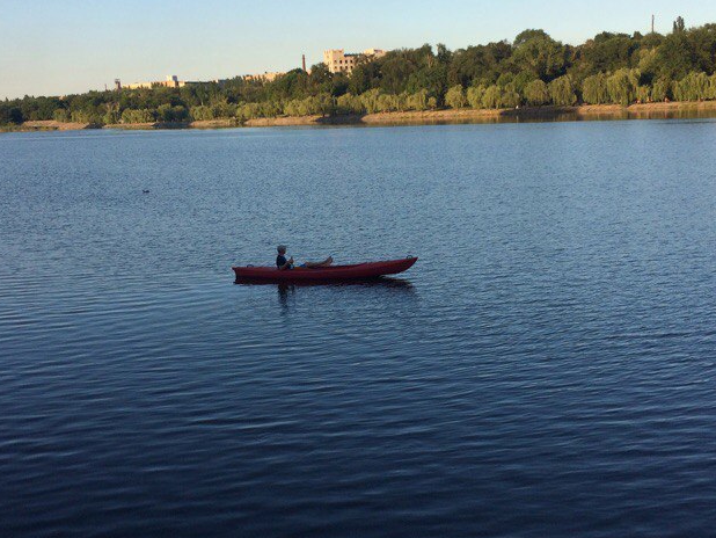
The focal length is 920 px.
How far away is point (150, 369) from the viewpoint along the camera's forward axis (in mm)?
23862

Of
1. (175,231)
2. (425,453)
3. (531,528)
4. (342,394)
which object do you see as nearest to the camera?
(531,528)

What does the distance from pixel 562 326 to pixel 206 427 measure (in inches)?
491

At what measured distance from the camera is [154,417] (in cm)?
1996

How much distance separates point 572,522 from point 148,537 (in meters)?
6.61

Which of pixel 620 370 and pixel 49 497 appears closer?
pixel 49 497

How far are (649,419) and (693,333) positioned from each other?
789 cm

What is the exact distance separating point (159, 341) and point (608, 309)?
46.3ft

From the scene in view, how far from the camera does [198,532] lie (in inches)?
568

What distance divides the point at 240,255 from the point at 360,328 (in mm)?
16727

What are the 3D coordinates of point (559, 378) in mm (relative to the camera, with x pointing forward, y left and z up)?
(22337, -4812, -2620)

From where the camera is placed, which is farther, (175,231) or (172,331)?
(175,231)

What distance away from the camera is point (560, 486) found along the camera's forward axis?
16.0 metres

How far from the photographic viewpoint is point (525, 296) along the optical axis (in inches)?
1264

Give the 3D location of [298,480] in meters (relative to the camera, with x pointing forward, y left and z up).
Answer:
(16.47, 1.06, -3.76)

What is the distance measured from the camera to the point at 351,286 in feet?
118

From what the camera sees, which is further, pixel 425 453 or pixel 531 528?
pixel 425 453

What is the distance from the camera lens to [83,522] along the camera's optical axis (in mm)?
14837

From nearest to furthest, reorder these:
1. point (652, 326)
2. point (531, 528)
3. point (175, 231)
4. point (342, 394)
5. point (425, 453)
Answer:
point (531, 528) → point (425, 453) → point (342, 394) → point (652, 326) → point (175, 231)

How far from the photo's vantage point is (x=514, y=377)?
22.5 m

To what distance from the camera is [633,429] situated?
61.4 ft

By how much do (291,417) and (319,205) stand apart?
4821cm

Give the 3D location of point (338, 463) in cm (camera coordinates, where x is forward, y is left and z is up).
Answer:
(1722, 36, -360)
